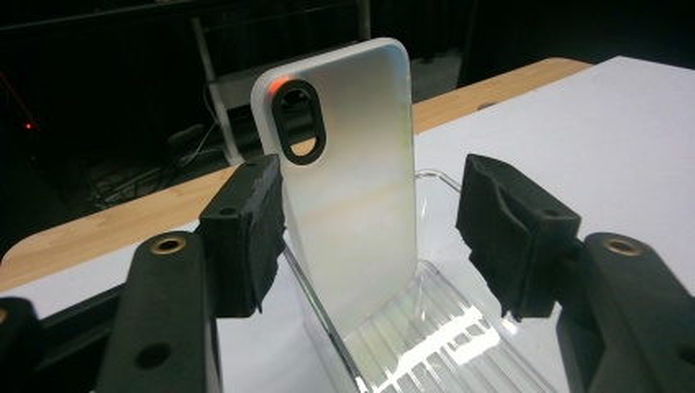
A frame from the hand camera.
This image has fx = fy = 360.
The depth of the case at column 353, row 203 is 16.8 centimeters.
The camera is separated from the point at column 356, row 261 by 18.6 centimeters.
The point at column 394, row 225 appears at a camera distance of 19.4 centimeters.
